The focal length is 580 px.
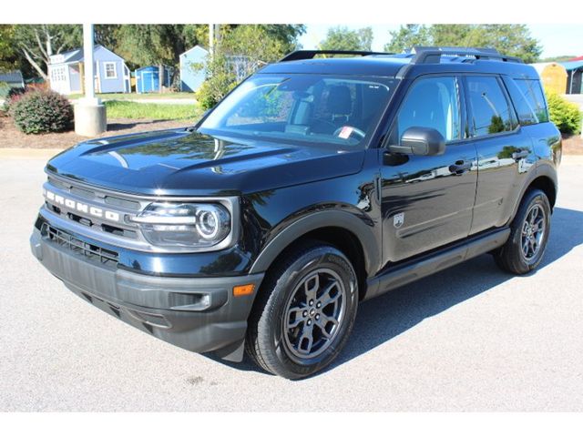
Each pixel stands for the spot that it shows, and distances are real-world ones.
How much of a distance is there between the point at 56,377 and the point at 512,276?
423cm

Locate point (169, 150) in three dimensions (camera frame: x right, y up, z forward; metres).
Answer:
(-0.78, 0.44, 3.75)

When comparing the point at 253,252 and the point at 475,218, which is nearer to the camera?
the point at 253,252

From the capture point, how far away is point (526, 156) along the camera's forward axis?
5.23m

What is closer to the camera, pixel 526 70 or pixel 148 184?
pixel 148 184

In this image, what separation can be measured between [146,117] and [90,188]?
15610 mm

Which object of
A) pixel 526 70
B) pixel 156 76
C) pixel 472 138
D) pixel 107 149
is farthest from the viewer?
pixel 156 76

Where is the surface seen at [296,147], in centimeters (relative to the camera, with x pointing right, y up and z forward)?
(3, 46, 383)

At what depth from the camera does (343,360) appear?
387 centimetres

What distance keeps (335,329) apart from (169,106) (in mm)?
21336

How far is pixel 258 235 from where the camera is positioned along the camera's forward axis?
123 inches

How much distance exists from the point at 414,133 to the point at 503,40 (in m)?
72.3

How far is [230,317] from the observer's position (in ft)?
10.2

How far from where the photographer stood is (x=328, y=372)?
146 inches

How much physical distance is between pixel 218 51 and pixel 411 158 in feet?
41.2

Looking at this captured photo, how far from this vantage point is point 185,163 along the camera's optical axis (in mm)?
3348

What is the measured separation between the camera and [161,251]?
9.94 feet

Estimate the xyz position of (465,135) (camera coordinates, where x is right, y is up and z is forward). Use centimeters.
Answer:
(137, 66, 459)

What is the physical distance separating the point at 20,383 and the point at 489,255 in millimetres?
4835

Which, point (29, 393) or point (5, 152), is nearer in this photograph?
point (29, 393)

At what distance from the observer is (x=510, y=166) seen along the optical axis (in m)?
5.03

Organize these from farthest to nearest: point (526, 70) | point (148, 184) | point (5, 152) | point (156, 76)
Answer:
point (156, 76) > point (5, 152) > point (526, 70) > point (148, 184)

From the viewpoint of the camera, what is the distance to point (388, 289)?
4.08m
